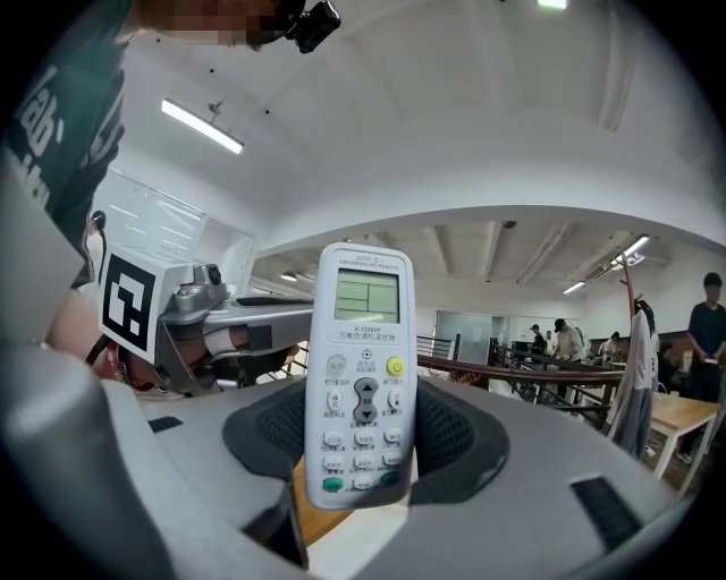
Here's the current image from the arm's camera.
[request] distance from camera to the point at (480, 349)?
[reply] ~5.65 m
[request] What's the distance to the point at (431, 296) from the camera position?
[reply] ~6.23 m
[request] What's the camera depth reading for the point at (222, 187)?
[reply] ~2.20 m
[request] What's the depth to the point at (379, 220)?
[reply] ~1.60 m
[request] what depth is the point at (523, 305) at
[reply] ~4.38 m
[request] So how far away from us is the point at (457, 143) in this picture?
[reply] ~1.31 m
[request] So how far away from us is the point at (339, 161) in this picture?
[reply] ~2.25 m
